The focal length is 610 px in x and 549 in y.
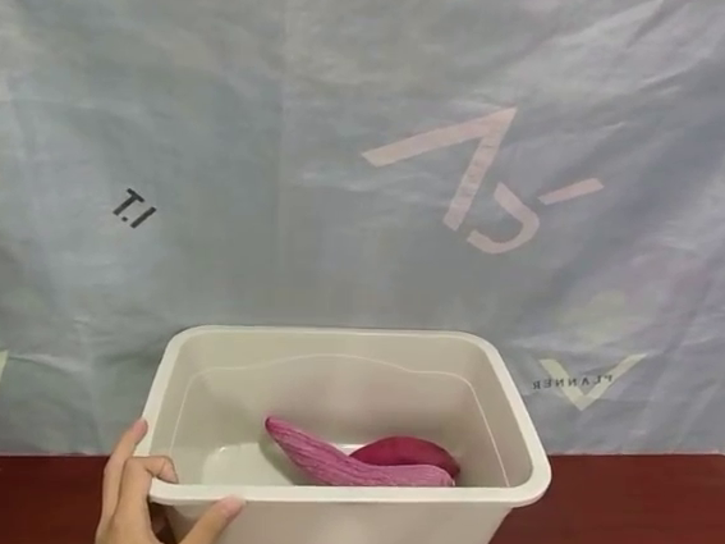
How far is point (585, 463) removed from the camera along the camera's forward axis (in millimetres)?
716

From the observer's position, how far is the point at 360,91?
0.44m

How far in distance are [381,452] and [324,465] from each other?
65 millimetres

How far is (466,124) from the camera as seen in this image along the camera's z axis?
18.31 inches

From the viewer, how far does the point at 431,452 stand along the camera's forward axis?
2.039 ft

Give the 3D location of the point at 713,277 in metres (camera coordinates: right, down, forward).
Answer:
(0.327, 0.007, 0.585)

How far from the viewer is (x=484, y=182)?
1.618ft

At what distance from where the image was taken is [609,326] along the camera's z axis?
616 millimetres

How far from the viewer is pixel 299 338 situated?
0.59 m

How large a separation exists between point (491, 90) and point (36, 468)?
2.003 ft

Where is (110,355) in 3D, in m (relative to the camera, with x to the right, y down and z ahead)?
(-0.248, 0.091, 0.579)

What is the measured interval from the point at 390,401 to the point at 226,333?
7.87 inches

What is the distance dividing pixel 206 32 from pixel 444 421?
0.48 metres

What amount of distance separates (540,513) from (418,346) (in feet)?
0.81

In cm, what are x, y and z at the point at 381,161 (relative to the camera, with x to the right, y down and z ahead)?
(1.4, -9.3, 47.3)

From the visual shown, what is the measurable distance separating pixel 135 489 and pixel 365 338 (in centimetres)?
27.0

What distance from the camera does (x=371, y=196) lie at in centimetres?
49.9

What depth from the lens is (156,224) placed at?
51.9cm
